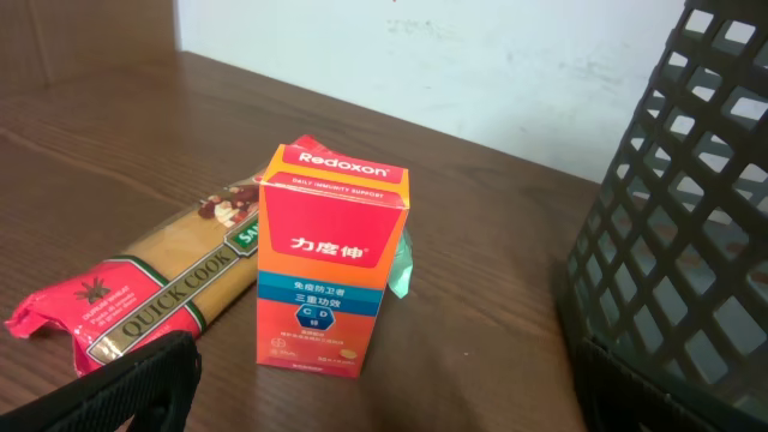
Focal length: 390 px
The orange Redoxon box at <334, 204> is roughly 0.066 metres across.
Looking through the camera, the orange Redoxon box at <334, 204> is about 0.177 metres away.
